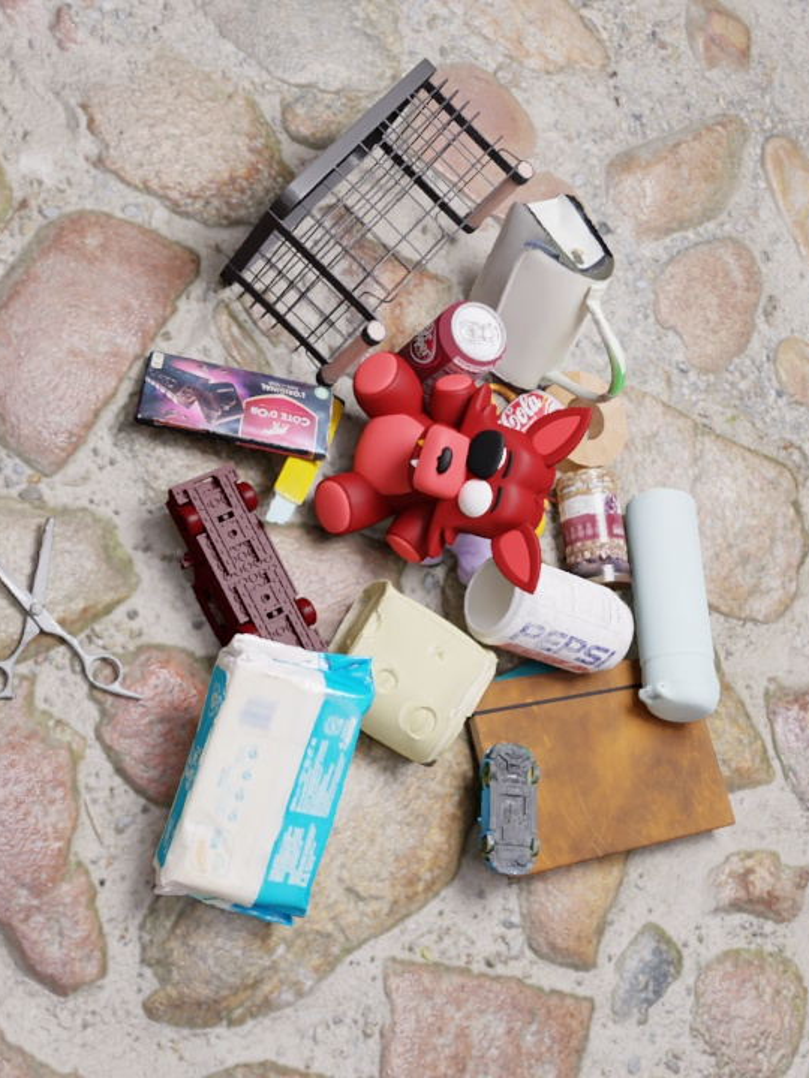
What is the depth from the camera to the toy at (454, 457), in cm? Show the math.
Opposite edges: (354, 373), (584, 438)
Real size parallel to the image plane ~ 19.2 cm
Apparent size = sqrt((584 - 354)**2 + (438 - 373)**2) = 239 px
Focal length ~ 1370 px
Distance from the camera = focal length * real size / apparent size = 1370 * 19.2 / 239 = 110.1 cm
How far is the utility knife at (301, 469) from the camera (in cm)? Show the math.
Opposite edges: (338, 398), (275, 524)
Real size parallel to the image plane ~ 11.4 cm
Apparent size = sqrt((338 - 275)**2 + (524 - 398)**2) = 141 px
Distance from the camera = focal length * real size / apparent size = 1370 * 11.4 / 141 = 110.8 cm
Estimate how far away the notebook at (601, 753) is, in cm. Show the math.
Opposite edges: (529, 871), (735, 819)
Real size parallel to the image plane ~ 18.4 cm
Apparent size = sqrt((735 - 529)**2 + (871 - 819)**2) = 212 px
Distance from the camera = focal length * real size / apparent size = 1370 * 18.4 / 212 = 118.9 cm
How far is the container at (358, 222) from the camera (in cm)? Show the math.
Opposite edges: (264, 329), (472, 120)
Real size parallel to the image plane ~ 24.6 cm
Apparent size = sqrt((472 - 264)**2 + (329 - 120)**2) = 295 px
Distance from the camera = focal length * real size / apparent size = 1370 * 24.6 / 295 = 114.2 cm
